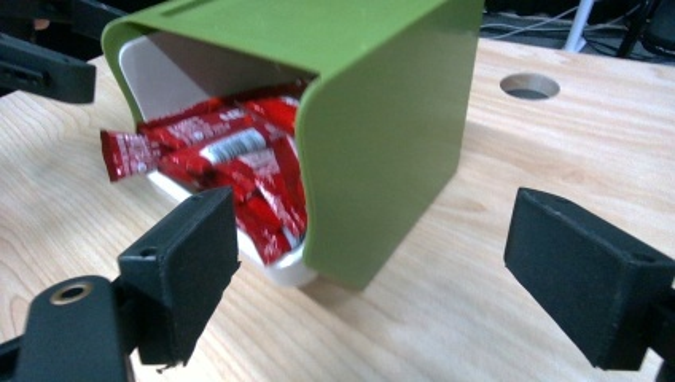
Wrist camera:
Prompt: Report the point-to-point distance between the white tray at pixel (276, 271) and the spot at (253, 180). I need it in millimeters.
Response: Approx. 44 millimeters.

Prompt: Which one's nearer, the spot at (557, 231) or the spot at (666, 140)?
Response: The spot at (557, 231).

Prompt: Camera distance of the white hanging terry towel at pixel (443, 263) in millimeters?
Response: I can't find the white hanging terry towel in this picture.

